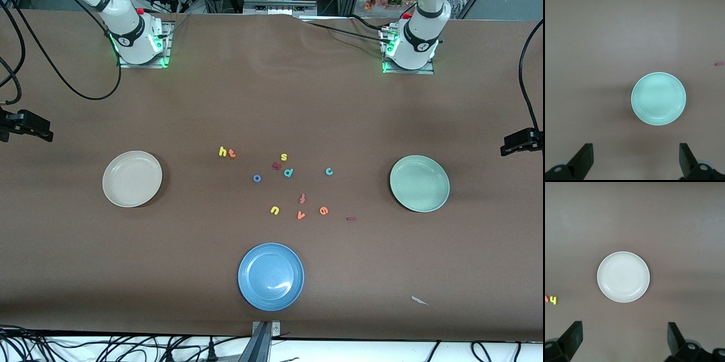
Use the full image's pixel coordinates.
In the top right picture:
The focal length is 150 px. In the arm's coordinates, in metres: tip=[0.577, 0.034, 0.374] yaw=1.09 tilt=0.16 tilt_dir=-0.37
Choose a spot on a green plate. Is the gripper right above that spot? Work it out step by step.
Green plate: at (658, 98)
Going straight down, the gripper lands at: (641, 84)
Error right in the image ≈ 0.063 m
Error up in the image ≈ -0.058 m
Image right, in the arm's axes = (cos(yaw), sin(yaw)) = (cos(1.09), sin(1.09)) = (0.462, 0.887)
Image up, in the arm's axes = (-sin(yaw), cos(yaw)) = (-0.887, 0.462)
Move = error right * image right + error up * image up = 0.063 * (0.462, 0.887) + (-0.058) * (-0.887, 0.462) = (0.081, 0.029) m
New position = tip + move = (0.577, 0.034) + (0.081, 0.029) = (0.658, 0.063) m
Length of the move = sqrt(0.081^2 + 0.029^2) = 0.086 m
Lined up (within 0.02 m)? 0.086 >= 0.02, so no
